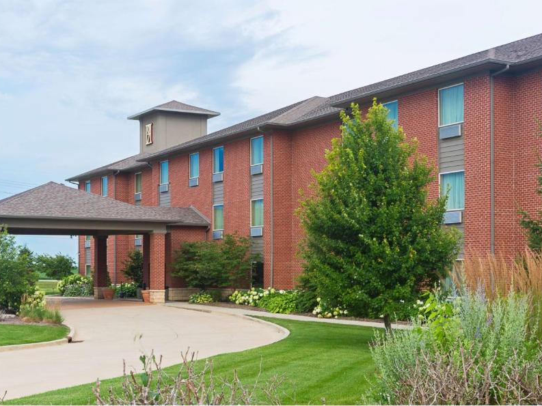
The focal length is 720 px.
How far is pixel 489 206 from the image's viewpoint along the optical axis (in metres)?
22.3

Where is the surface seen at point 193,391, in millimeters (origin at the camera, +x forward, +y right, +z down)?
(4699, -513, 1241)

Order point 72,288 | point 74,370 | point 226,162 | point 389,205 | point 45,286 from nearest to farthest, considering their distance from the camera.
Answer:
point 74,370, point 389,205, point 226,162, point 72,288, point 45,286

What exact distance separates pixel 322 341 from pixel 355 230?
295cm

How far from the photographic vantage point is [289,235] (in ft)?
107

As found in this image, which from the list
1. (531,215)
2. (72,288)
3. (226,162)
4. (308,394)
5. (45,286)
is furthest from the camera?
(45,286)

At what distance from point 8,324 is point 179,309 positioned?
9.61m

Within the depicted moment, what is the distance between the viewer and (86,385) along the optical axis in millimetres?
10875

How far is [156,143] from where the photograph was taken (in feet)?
159

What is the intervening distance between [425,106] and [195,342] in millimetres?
12250

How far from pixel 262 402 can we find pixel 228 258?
956 inches

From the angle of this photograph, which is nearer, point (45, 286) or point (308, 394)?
point (308, 394)

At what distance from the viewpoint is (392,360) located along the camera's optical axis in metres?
7.54

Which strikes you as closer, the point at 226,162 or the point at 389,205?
the point at 389,205

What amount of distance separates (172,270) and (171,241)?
1.44 metres

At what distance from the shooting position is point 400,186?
16.0 m

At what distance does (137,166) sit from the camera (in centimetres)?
4579

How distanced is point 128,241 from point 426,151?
25952mm

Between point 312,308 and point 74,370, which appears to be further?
point 312,308

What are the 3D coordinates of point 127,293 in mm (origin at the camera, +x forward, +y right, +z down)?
(40899, -8250, 5187)

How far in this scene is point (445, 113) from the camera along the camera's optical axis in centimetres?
2418

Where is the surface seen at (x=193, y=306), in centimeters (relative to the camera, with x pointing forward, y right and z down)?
(3080, -336, 448)

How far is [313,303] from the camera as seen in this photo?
26580 mm
